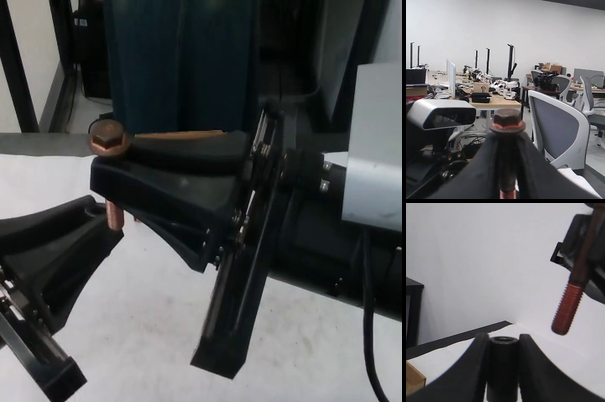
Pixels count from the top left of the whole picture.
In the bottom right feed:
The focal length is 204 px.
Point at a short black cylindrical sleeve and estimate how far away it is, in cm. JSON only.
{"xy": [502, 369], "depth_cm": 10.2}
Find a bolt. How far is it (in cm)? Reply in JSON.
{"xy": [573, 282], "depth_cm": 10.5}
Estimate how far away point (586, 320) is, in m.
0.758
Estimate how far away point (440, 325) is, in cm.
134.6
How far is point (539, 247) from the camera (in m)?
0.841
